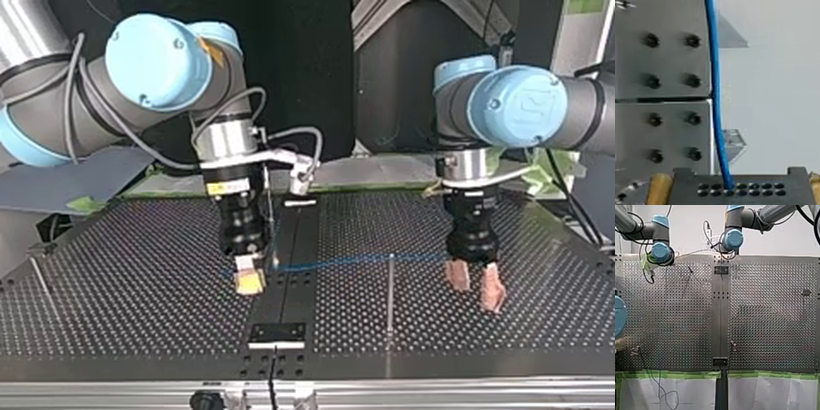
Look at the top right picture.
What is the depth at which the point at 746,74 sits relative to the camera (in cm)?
36.3

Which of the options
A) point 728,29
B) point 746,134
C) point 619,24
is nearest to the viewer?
point 619,24

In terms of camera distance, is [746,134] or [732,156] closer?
[732,156]

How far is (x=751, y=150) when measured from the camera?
381 millimetres

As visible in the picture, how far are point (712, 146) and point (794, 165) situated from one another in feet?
0.32

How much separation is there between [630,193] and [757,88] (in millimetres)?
140

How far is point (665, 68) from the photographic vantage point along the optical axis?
1.033 ft

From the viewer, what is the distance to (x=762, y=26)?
352 mm

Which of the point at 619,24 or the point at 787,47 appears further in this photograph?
the point at 787,47

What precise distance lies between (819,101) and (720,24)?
0.390 ft

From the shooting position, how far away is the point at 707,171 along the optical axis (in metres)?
0.34

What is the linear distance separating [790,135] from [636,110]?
14.6cm

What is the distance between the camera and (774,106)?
0.37 m

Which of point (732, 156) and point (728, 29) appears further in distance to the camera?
point (732, 156)

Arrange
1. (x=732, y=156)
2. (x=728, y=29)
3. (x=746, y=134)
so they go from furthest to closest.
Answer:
(x=746, y=134), (x=732, y=156), (x=728, y=29)

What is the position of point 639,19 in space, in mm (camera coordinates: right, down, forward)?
(-56, -59, 305)

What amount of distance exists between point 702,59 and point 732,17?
0.05m

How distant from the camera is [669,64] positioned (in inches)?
12.39

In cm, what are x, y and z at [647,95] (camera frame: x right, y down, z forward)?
(-5.3, -0.5, 31.8)

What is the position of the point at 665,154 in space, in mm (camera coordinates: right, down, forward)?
(-42, 42, 329)

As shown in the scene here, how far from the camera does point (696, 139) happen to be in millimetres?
329

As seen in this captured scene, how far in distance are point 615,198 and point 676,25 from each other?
0.14 metres

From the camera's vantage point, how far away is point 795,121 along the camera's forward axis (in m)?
0.38
